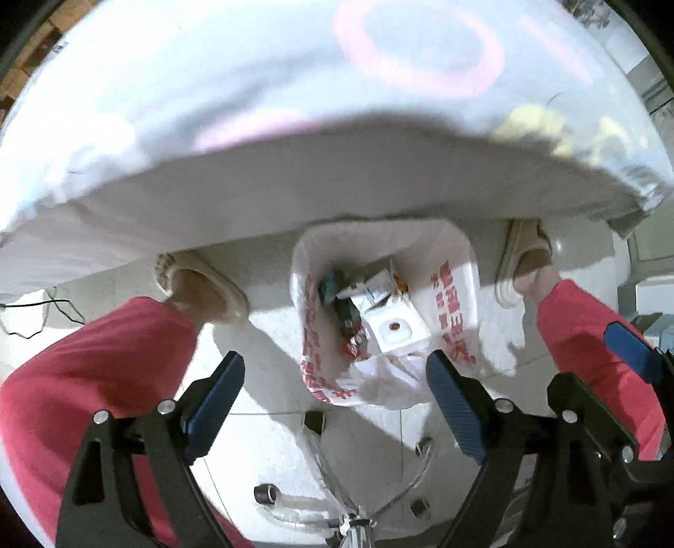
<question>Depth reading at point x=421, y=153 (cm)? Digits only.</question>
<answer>12.4</answer>
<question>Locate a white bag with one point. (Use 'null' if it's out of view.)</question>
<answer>x=457, y=325</answer>
